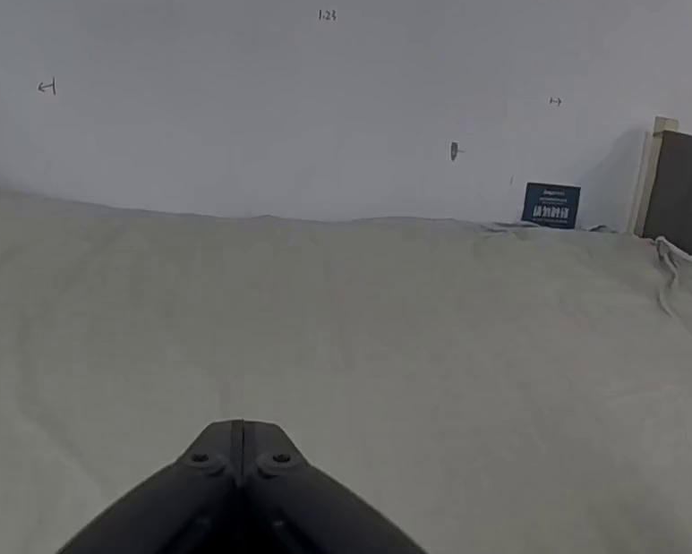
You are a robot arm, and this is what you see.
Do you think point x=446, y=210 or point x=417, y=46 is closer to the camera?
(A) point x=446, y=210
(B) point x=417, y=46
(B) point x=417, y=46
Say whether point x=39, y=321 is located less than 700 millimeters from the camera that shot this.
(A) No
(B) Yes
(B) Yes
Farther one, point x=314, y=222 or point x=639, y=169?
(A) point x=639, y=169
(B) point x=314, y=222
(A) point x=639, y=169
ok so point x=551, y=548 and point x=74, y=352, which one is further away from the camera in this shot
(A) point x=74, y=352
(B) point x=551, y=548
(A) point x=74, y=352
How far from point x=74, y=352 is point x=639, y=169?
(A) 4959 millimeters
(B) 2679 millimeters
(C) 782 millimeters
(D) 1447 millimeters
(D) 1447 millimeters
